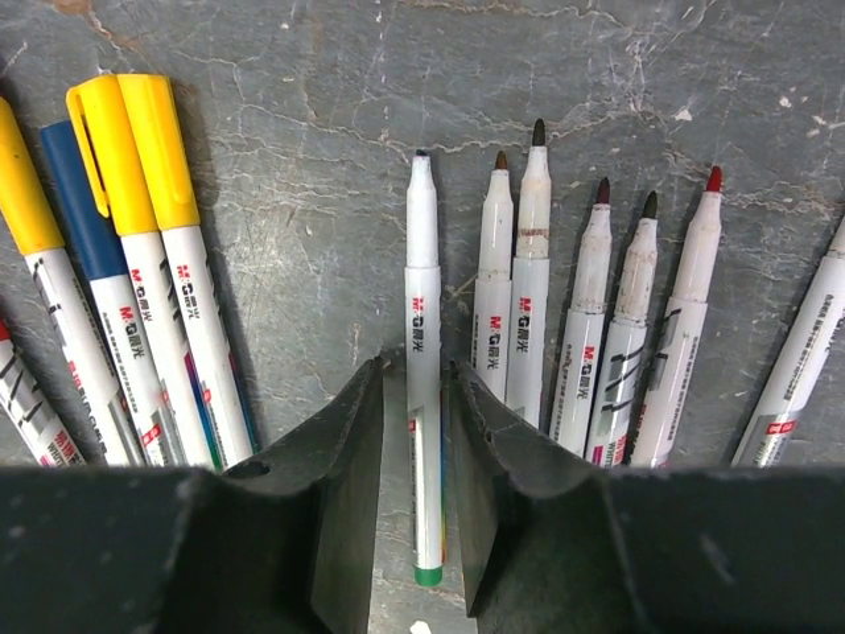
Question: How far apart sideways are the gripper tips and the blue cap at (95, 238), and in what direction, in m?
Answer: Left 0.088 m.

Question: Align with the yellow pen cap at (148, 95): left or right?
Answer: Left.

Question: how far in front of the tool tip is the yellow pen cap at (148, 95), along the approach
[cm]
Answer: 4.4 cm.

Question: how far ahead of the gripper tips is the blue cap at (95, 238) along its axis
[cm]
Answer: 2.4 cm.

